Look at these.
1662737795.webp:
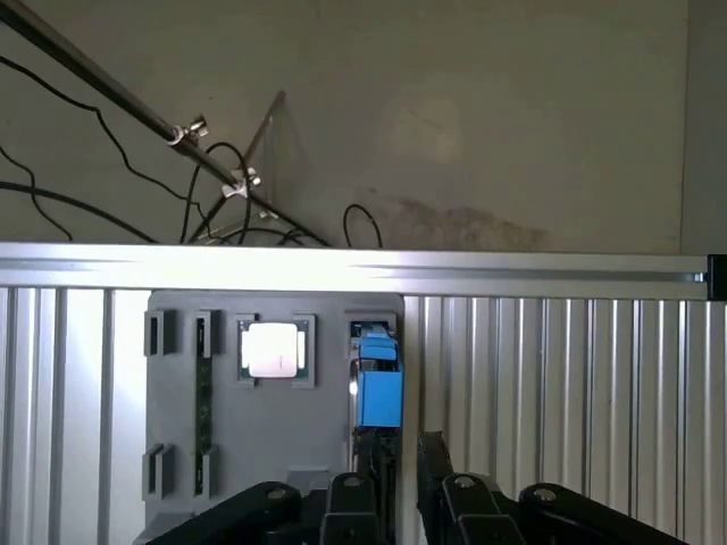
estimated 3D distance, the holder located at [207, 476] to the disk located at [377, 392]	0.20 m
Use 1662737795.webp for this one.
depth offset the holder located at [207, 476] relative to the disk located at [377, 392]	0.13 m
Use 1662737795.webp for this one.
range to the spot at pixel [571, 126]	1.24 m
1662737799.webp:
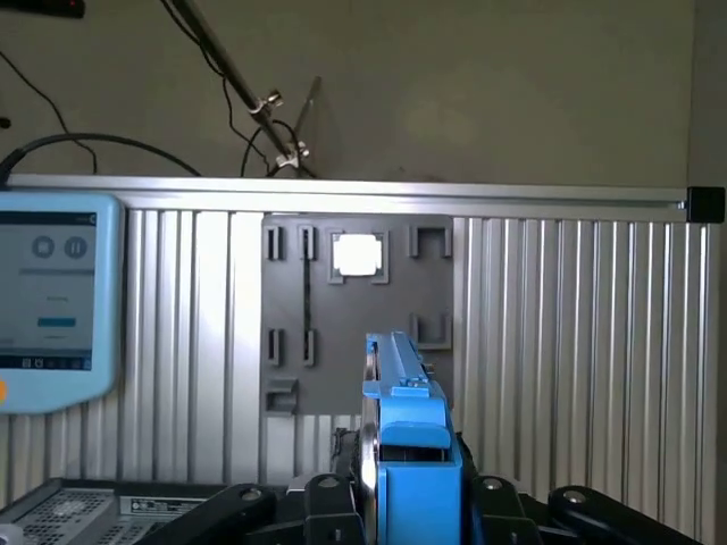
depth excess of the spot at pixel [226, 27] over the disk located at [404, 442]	1.25 m
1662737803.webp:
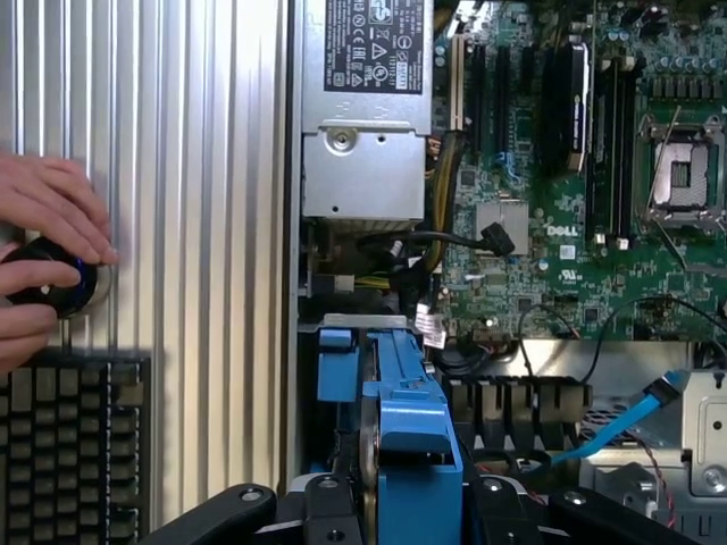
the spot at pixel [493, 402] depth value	0.31 m
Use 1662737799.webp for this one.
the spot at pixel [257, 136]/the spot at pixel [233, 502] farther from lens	the spot at pixel [257, 136]
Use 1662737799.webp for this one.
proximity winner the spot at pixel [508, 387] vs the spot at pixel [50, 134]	the spot at pixel [508, 387]
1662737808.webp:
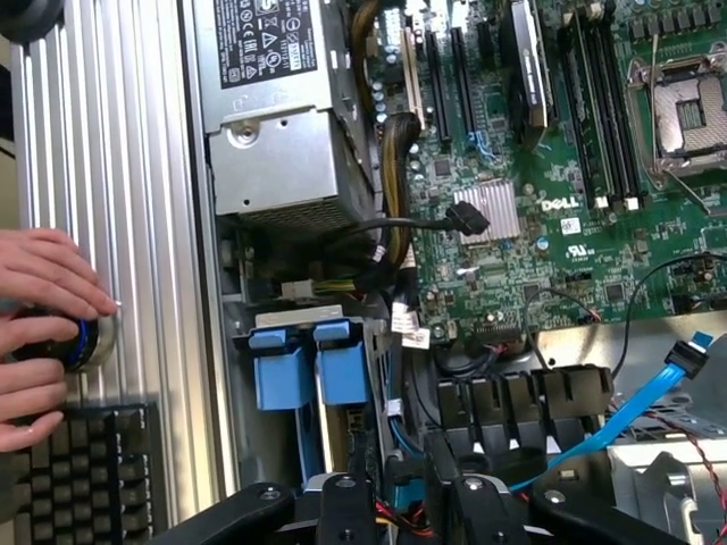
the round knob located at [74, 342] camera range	0.38 m
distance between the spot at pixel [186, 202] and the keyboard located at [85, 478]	0.25 m
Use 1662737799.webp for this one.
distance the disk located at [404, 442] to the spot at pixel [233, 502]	0.04 m
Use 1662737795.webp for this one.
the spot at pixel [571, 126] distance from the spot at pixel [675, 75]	0.33 m
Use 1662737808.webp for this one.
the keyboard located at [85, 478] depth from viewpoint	0.37 m
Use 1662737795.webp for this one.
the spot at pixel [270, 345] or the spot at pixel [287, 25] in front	the spot at pixel [270, 345]
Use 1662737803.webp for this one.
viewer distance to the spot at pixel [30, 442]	0.36 m
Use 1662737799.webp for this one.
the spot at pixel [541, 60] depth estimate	1.35 m
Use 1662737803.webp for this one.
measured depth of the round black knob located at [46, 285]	0.34 m
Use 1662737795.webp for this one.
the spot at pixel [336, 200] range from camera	1.22 m
